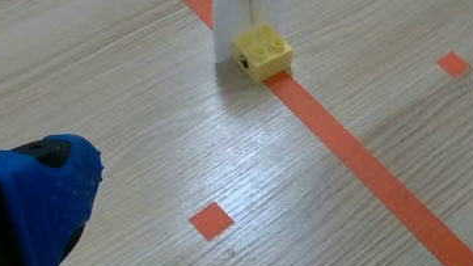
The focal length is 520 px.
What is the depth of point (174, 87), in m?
0.377
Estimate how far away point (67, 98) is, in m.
0.372
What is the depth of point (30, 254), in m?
0.090
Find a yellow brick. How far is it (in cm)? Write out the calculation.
Location: (264, 53)
Edges: (240, 64), (285, 40)
Span in the image = √((285 - 240)² + (64 - 40)²) = 51 px
Physical span ≈ 3.7 cm
Distance from the camera = focal length × physical span / span in the image = 520 × 3.7 / 51 = 37.7 cm
